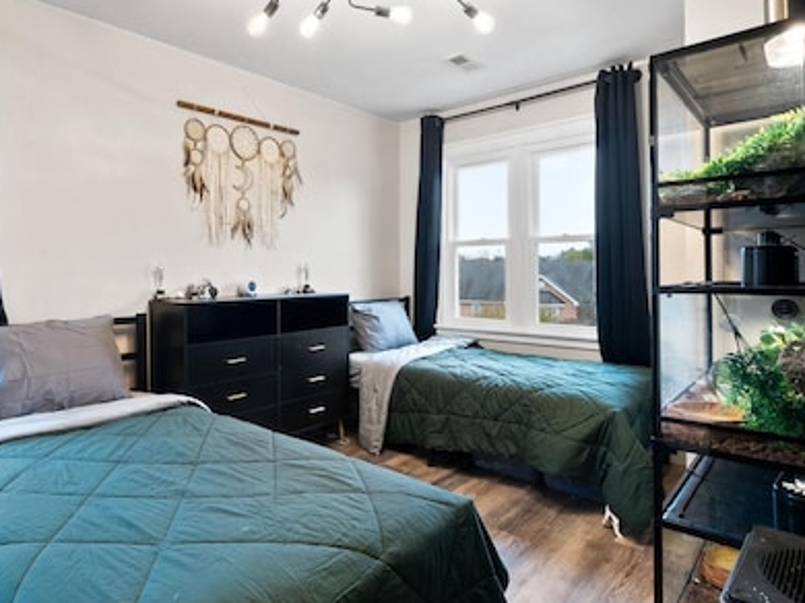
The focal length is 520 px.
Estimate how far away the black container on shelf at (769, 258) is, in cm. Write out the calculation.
Edges: (741, 258), (798, 258)
True size ≈ 15.9 cm
Apparent size = 798 − 741 = 57 px
Distance from the camera = focal length × true size ÷ apparent size = 520 × 15.9 ÷ 57 = 145.1 cm
